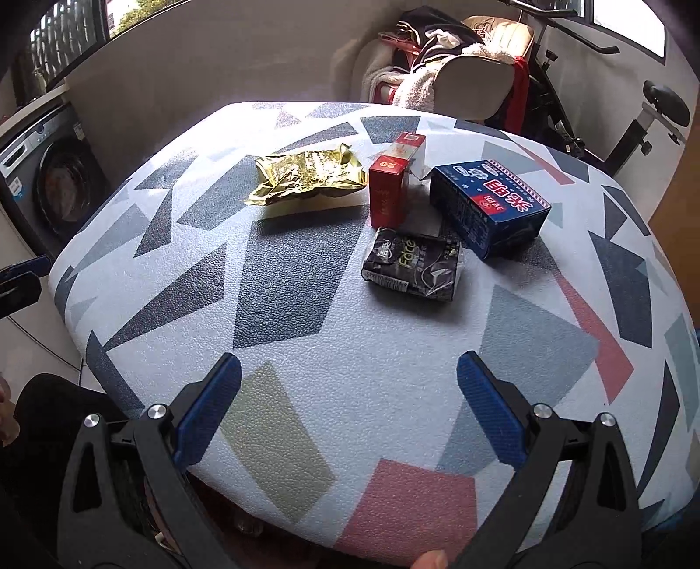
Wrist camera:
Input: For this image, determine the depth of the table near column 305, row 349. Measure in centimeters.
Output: around 16.1 centimeters
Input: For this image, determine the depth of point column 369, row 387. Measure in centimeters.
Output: around 14.5 centimeters
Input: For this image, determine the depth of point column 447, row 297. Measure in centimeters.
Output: around 16.4 centimeters
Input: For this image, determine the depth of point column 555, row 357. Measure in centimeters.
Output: around 14.1 centimeters
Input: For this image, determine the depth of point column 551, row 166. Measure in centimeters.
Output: around 30.8 centimeters
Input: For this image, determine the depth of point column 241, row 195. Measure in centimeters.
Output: around 26.7 centimeters
